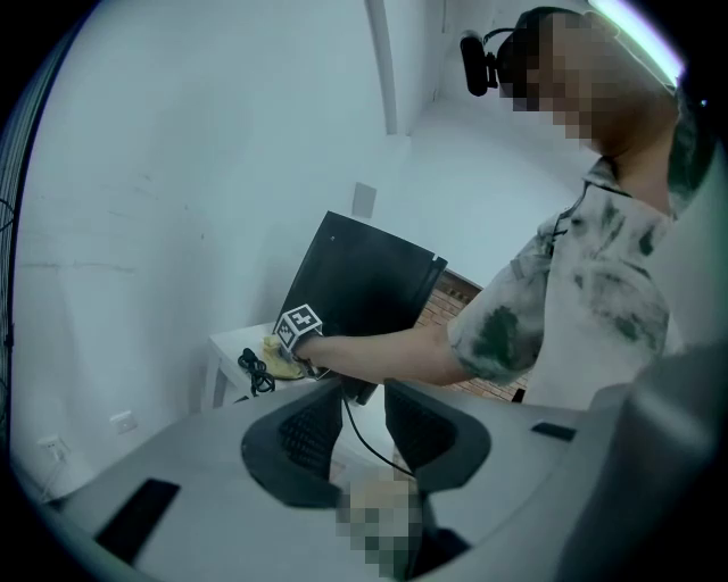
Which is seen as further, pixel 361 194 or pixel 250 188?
pixel 361 194

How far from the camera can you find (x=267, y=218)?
1.816 ft

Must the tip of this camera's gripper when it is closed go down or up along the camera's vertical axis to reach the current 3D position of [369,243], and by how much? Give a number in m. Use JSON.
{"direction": "up", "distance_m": 0.187}

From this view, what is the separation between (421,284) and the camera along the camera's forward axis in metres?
0.41

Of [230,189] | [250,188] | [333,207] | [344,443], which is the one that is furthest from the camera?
[333,207]

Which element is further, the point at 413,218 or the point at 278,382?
the point at 413,218

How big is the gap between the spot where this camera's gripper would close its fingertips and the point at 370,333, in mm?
343

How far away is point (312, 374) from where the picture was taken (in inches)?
14.75

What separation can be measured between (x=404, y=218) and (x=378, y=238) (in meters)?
0.82

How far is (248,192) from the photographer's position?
0.43 metres

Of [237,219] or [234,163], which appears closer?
[234,163]

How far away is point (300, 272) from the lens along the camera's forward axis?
0.51 meters

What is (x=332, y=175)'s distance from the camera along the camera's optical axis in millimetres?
758

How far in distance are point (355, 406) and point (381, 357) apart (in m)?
0.29

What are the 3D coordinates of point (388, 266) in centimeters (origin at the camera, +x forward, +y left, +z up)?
(43.9, -6.4, 6.8)

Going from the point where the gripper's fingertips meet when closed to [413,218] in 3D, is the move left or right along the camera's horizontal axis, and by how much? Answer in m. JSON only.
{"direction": "right", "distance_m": 0.341}

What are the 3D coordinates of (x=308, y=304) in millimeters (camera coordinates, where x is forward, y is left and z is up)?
(502, 165, -34)

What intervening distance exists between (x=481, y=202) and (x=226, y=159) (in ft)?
4.78

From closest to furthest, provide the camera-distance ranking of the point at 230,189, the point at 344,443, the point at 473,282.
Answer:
1. the point at 344,443
2. the point at 230,189
3. the point at 473,282

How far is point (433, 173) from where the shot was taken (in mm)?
1096

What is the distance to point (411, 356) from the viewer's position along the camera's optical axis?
0.27 meters

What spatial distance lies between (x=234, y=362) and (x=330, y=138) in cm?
91.5

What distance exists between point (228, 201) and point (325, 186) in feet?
1.65

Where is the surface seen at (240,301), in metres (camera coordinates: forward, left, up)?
(0.586, 0.479, -0.035)

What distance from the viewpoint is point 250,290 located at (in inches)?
24.31

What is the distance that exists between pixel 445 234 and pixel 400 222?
0.32m

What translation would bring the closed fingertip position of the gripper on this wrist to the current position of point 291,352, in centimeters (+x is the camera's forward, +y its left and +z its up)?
(24.4, 16.8, -8.0)
